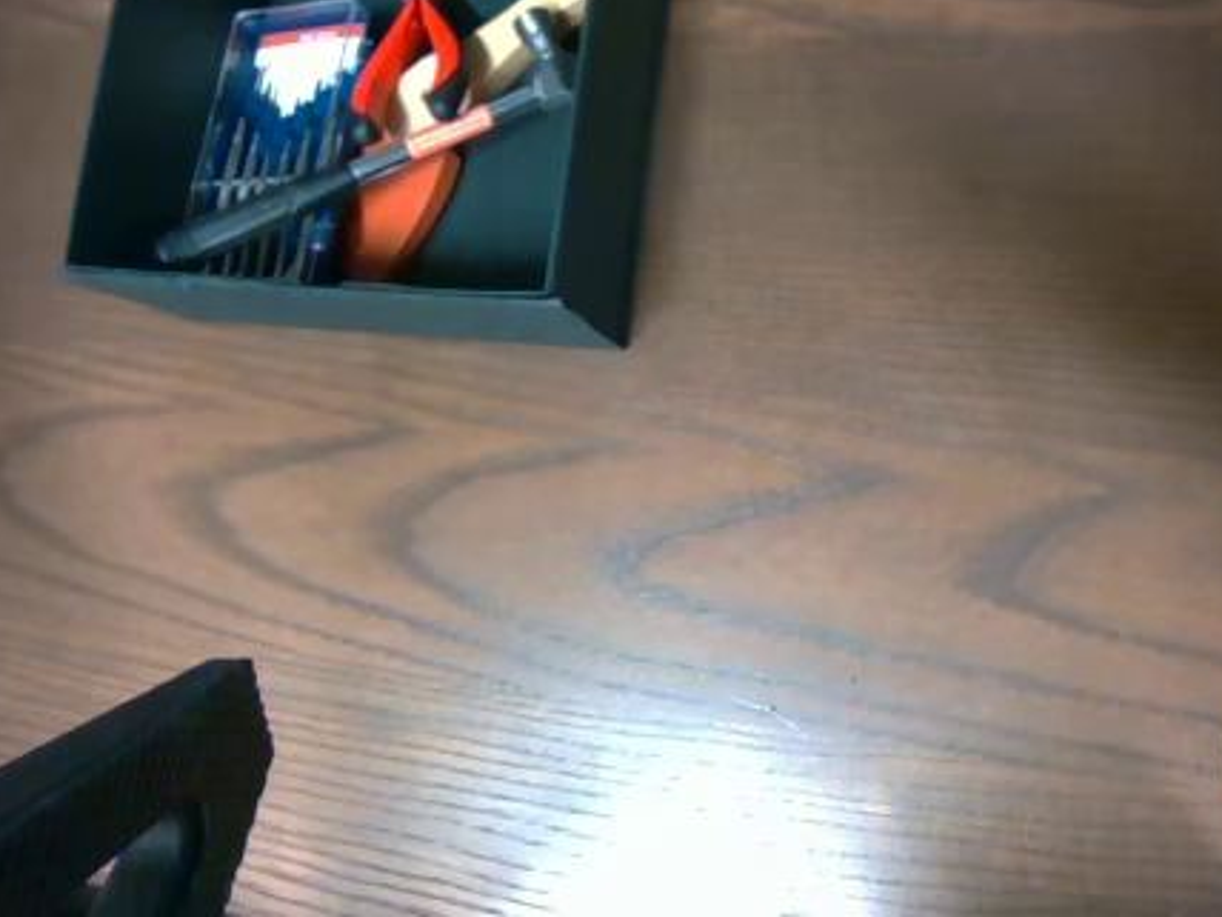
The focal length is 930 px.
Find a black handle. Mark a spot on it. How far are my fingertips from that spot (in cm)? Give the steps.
Where the fingertips would meet: pixel (697, 739), depth ≈ 9.5 cm
Black handle: pixel (261, 215), depth ≈ 35.8 cm
Forward = object depth − fingertip depth = 35.8 − 9.5 = 26.3 cm
Right of the fingertips ≈ -17.0 cm
Down from the fingertips ≈ -10.6 cm
Distance = √(forward² + right² + down²) = √(26.3² + (-17.0)² + (-10.6)²) = 33.1 cm
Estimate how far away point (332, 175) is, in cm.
36.2
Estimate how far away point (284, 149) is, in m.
0.392
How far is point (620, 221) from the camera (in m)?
0.357
